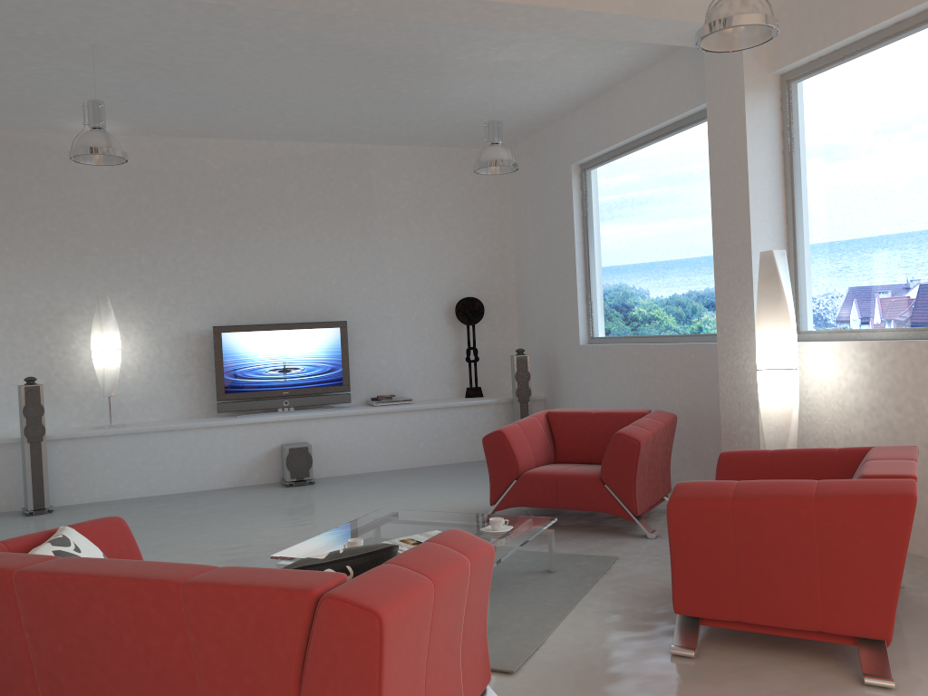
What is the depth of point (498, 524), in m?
4.277
